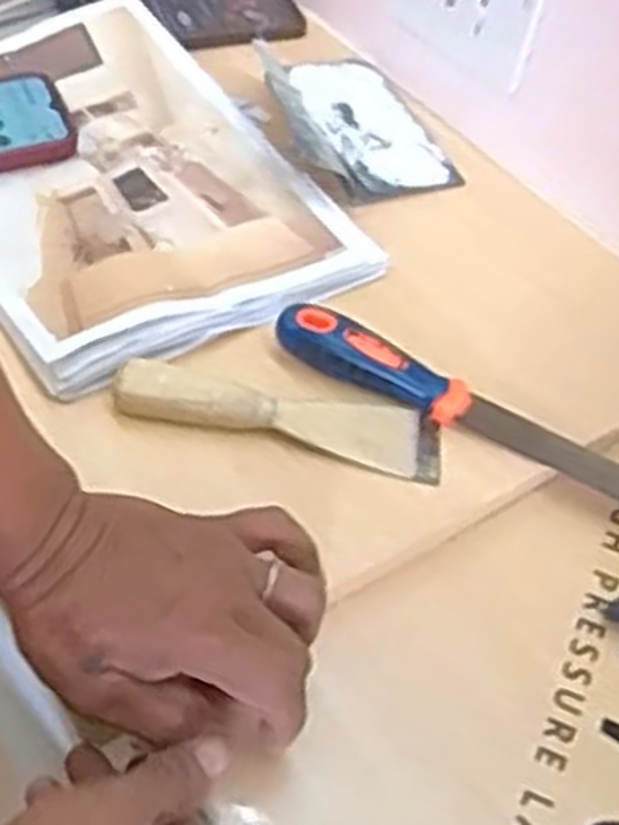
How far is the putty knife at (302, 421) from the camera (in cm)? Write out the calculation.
Edge pixels: (115, 375), (440, 451)
Physical size parallel to the image plane ≈ 16.7 cm
Apparent size = √((440 - 115)² + (451 - 375)²) = 334 px
Focal length ≈ 1130 px
Distance from the camera = focal length × physical size / apparent size = 1130 × 16.7 / 334 = 56.5 cm
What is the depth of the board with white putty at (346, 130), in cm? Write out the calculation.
Edge pixels: (254, 41), (462, 181)
Physical size parallel to the image plane ≈ 16.4 cm
Apparent size = √((462 - 254)² + (181 - 41)²) = 251 px
Distance from the camera = focal length × physical size / apparent size = 1130 × 16.4 / 251 = 73.8 cm
